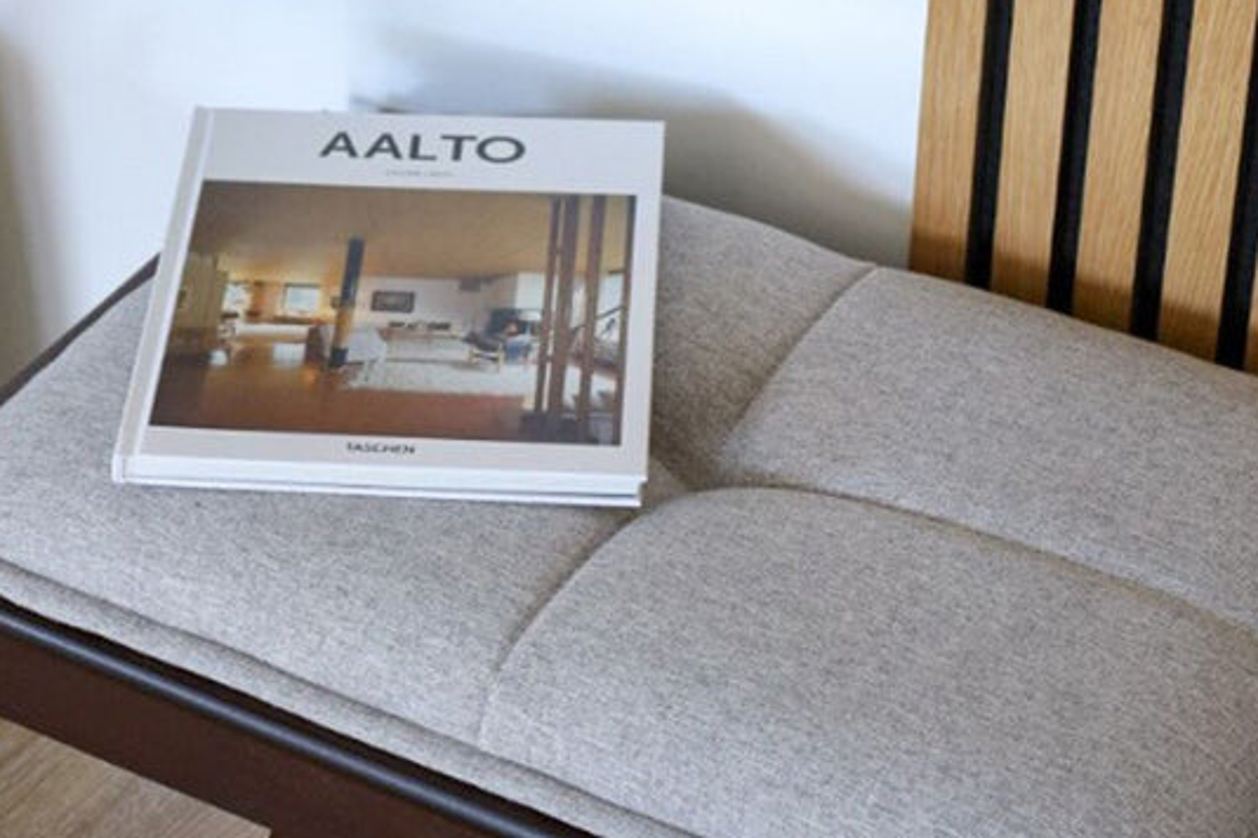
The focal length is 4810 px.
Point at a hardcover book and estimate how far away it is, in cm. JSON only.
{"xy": [406, 307], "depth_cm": 202.7}
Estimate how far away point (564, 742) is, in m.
1.83
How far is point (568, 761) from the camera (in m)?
1.83
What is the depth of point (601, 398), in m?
1.98
